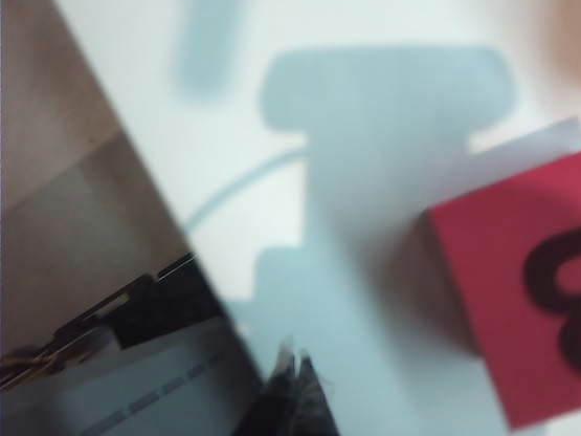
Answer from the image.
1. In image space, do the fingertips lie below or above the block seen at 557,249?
Below.
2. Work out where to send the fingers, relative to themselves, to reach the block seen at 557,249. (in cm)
Right 5.3 centimetres, up 1.9 centimetres and forward 1.6 centimetres.
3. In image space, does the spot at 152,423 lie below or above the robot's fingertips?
Below.
